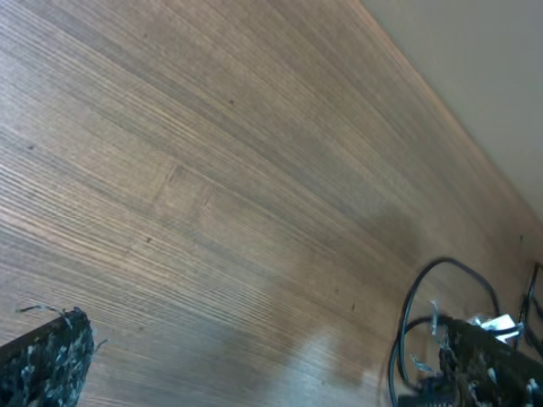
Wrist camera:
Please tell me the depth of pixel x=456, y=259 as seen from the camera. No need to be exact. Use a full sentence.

The z-distance from the camera to pixel x=456, y=259 is 21 inches.

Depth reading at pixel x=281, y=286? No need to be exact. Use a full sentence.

Pixel x=281, y=286 lies at roughly 14 inches from the camera.

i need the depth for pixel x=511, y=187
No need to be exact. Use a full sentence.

In camera coordinates, pixel x=511, y=187 has a depth of 24 inches.

